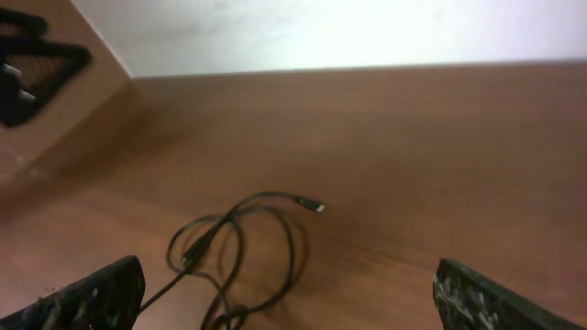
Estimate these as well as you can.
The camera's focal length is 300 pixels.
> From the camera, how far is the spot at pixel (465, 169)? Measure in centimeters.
~38.0 cm
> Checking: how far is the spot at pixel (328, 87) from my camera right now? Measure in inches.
~23.9 in
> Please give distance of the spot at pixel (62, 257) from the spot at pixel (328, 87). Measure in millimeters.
~579 mm
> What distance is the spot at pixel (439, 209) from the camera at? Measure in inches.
~14.0 in
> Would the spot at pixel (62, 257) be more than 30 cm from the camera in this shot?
Yes
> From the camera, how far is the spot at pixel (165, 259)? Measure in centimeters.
~43.5 cm
